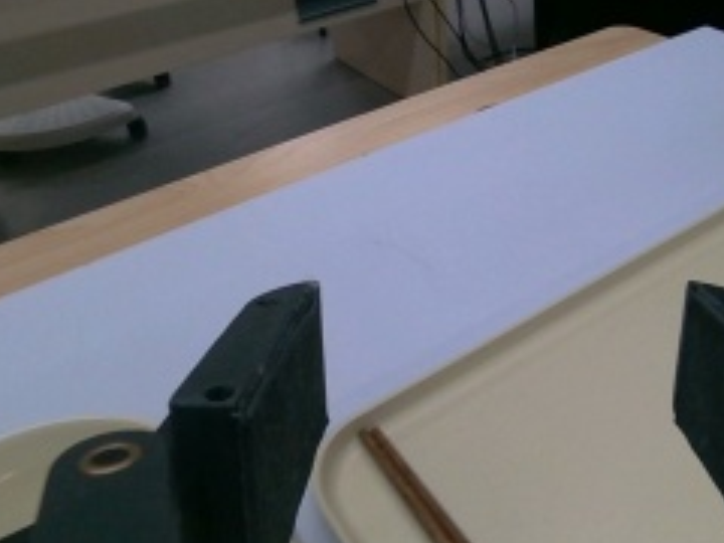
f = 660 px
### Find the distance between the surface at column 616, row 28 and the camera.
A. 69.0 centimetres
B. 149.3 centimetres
A.

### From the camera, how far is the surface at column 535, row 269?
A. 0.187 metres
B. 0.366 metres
B.

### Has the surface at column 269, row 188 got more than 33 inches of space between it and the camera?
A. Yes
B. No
B.

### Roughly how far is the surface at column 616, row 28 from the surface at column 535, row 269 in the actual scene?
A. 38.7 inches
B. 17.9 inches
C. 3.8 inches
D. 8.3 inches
B.

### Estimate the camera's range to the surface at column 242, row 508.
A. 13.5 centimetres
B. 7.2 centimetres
B.

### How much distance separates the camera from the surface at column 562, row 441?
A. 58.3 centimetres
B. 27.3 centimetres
B.

